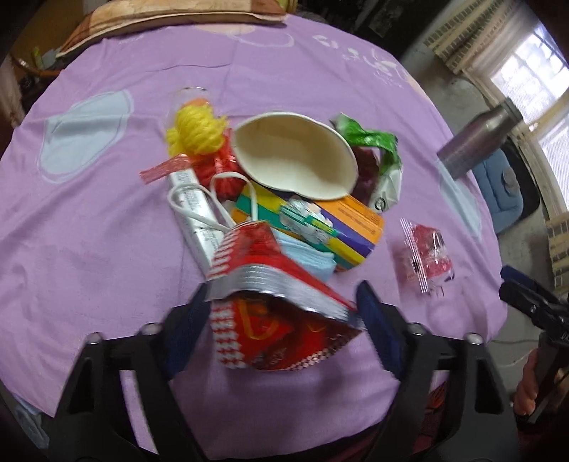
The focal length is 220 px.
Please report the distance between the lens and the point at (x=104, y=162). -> 15.6 centimeters
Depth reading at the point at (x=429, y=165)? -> 30.2 centimeters
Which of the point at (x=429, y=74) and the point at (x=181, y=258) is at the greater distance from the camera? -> the point at (x=429, y=74)
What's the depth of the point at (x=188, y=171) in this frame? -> 13.5 centimeters
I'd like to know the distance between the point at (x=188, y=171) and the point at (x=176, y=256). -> 6.5 centimeters
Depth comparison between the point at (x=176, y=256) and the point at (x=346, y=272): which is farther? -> the point at (x=346, y=272)
